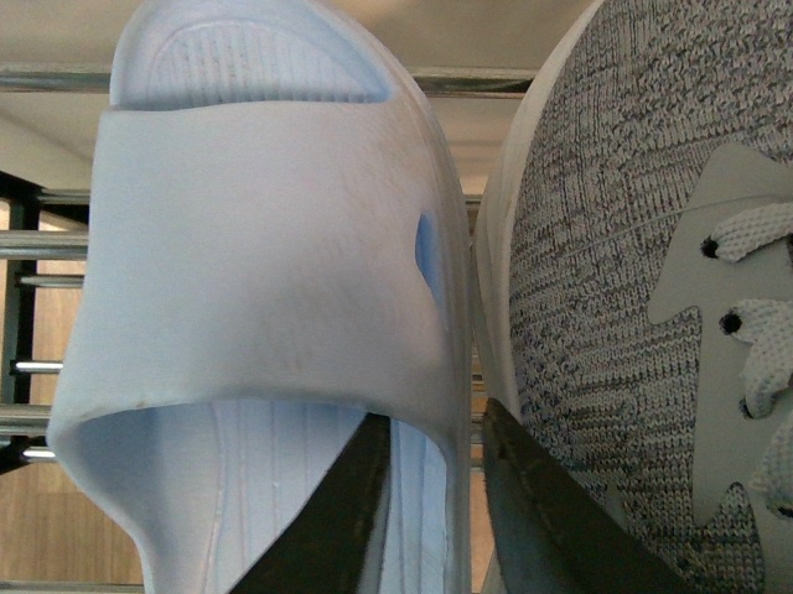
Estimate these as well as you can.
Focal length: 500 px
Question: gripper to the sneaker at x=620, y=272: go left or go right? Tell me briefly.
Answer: Right, judging by the image.

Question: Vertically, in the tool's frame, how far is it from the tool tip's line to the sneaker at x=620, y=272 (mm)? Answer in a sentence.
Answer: Jog 26 mm up.

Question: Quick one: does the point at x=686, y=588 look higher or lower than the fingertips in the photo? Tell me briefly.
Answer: In the photo, the point at x=686, y=588 appears lower than the fingertips.

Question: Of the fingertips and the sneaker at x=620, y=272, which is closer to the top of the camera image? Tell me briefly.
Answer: The sneaker at x=620, y=272 is nearer the top of the camera image than the fingertips.

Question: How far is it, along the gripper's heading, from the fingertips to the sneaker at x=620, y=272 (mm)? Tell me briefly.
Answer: Looks like 13 mm.

